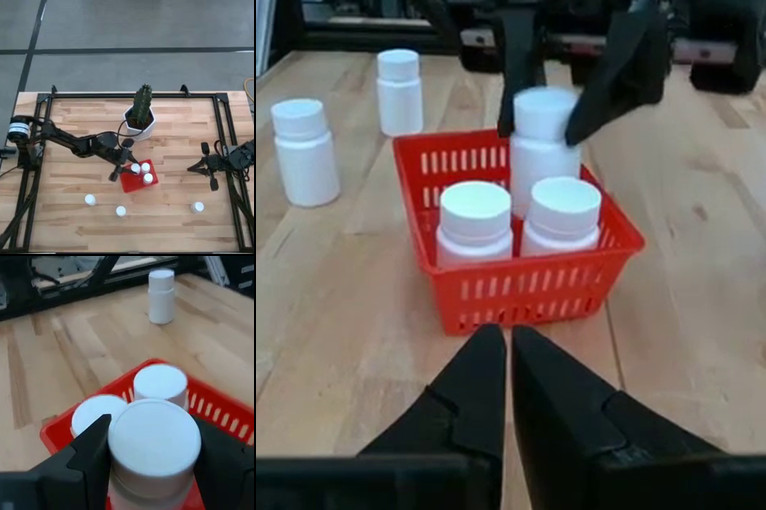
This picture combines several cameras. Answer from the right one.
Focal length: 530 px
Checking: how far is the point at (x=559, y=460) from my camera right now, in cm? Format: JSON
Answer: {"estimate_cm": 7.3}
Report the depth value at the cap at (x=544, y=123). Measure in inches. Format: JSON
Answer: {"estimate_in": 11.2}
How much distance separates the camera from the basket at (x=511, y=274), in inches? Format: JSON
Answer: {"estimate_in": 10.1}
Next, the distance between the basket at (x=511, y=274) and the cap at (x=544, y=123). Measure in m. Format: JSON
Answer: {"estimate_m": 0.086}
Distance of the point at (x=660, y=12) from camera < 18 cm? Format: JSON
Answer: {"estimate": false}
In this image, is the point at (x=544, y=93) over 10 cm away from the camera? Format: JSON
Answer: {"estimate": true}
